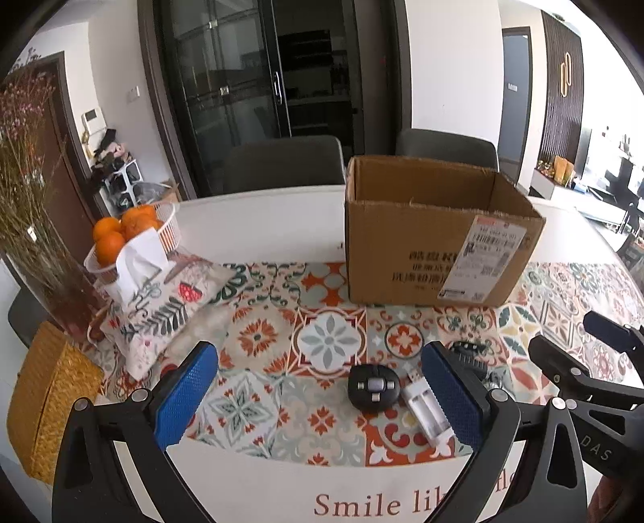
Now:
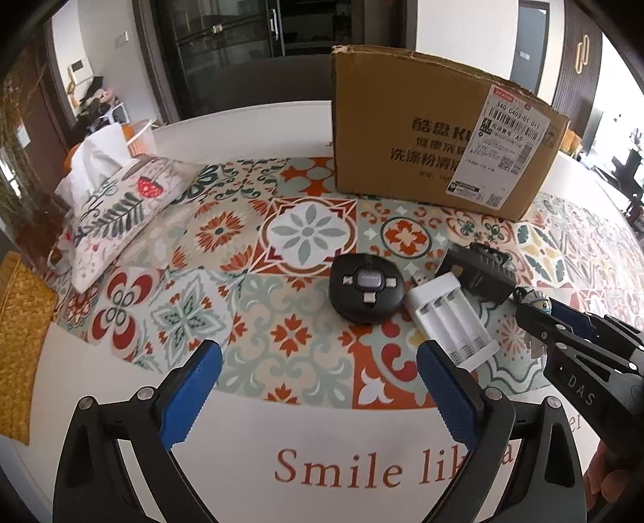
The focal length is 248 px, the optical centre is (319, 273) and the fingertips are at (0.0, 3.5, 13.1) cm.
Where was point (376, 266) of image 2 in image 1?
[380, 374]
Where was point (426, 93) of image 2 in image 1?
[421, 232]
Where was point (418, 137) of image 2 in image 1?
[414, 264]
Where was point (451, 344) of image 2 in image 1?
[433, 421]
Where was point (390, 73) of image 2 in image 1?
[392, 220]
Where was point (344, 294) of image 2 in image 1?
[358, 394]
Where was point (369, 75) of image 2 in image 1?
[375, 222]
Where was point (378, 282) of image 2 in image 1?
[381, 386]
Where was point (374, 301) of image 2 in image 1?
[379, 399]
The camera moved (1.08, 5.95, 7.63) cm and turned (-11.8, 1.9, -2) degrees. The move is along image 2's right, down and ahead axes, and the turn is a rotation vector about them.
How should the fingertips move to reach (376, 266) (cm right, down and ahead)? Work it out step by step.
Same point in image 1: (380, 374)
Lens distortion: too large to triangulate
Estimated depth ~ 17.4 cm
Right of the camera = (x - centre x) * depth / focal length = (376 - 319) * 17.4 / 248 = 4.0 cm
Down from the camera = (y - centre y) * depth / focal length = (266 - 273) * 17.4 / 248 = -0.5 cm
From the fingertips = (right, down, depth) - fingertips = (4.0, -0.5, 17.4) - (0.0, 3.5, 13.1) = (4.0, -4.0, 4.3) cm
Between the fingers? no
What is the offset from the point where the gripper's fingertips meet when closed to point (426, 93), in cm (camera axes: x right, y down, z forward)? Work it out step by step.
Same point in image 1: (421, 232)
Lens distortion: too large to triangulate
Estimated depth ~ 14.5 cm
Right of the camera ~ 8.6 cm
Down from the camera ~ -14.4 cm
From the fingertips = (right, down, depth) - fingertips = (8.6, -14.4, 14.5) - (0.0, 3.5, 13.1) = (8.6, -17.9, 1.4) cm
Between the fingers? no
